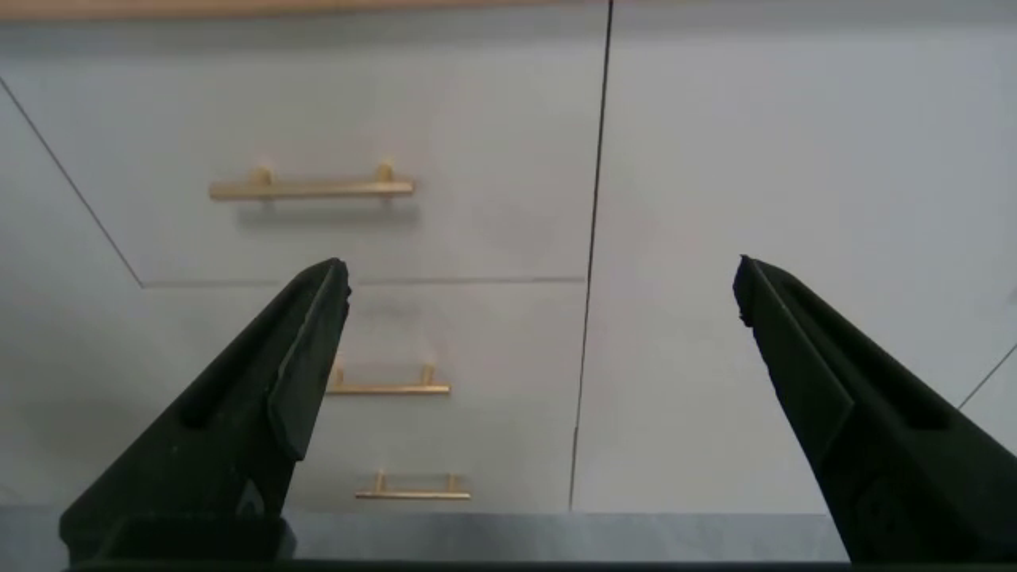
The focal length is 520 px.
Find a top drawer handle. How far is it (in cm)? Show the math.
Location: (262, 189)
Edge pixels: (213, 183), (409, 180)
Apparent span = √((409 − 213)² + (183 − 180)²) = 196 px
True span ≈ 14.5 cm
Depth = focal length × true span / apparent span = 520 × 14.5 / 196 = 38.5 cm
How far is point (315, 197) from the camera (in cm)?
35.2
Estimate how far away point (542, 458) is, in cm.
64.5
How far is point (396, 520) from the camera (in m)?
0.842
